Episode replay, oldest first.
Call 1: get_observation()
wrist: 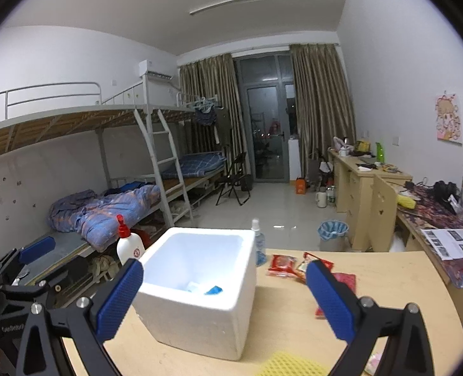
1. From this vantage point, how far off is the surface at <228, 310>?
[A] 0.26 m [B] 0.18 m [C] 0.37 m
[B] 0.18 m
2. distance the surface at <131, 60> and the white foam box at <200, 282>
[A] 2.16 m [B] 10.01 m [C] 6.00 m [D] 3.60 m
[D] 3.60 m
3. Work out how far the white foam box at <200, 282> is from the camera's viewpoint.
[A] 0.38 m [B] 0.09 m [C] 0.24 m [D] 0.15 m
[A] 0.38 m
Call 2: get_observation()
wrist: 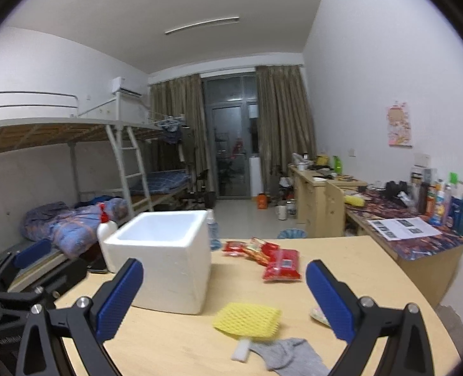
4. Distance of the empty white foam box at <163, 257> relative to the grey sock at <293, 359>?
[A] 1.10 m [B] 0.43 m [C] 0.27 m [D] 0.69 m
[C] 0.27 m
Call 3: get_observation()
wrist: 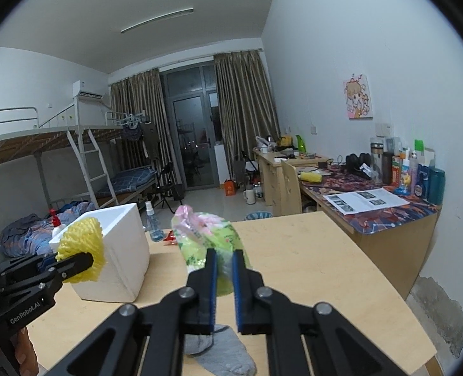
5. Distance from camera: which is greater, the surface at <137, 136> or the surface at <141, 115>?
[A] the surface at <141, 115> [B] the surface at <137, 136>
[A] the surface at <141, 115>
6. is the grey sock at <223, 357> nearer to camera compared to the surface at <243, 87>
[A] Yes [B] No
[A] Yes
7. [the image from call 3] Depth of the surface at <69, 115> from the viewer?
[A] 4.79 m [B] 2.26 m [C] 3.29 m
[B] 2.26 m
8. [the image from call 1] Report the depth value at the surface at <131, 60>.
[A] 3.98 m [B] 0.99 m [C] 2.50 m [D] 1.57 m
[C] 2.50 m
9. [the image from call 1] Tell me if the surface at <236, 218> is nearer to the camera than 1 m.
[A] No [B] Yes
[A] No
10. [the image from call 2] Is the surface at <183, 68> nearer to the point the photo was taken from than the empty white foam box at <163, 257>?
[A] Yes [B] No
[B] No
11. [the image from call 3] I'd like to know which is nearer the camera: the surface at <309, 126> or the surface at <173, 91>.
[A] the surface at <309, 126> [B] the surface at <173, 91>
[A] the surface at <309, 126>
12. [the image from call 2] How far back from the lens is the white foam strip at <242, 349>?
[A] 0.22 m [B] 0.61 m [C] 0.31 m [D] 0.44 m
[A] 0.22 m
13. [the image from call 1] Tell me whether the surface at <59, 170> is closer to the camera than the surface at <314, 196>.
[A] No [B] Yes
[B] Yes
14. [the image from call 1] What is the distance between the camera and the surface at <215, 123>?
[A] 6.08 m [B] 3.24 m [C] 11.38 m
[B] 3.24 m
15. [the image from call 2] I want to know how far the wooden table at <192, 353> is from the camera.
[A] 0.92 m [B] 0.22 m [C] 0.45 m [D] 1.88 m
[B] 0.22 m
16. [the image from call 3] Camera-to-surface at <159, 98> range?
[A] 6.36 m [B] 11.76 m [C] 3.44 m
[C] 3.44 m
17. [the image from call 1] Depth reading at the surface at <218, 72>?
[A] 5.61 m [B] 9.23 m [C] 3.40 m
[C] 3.40 m
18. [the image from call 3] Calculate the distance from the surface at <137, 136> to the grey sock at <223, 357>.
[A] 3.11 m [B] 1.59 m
[A] 3.11 m
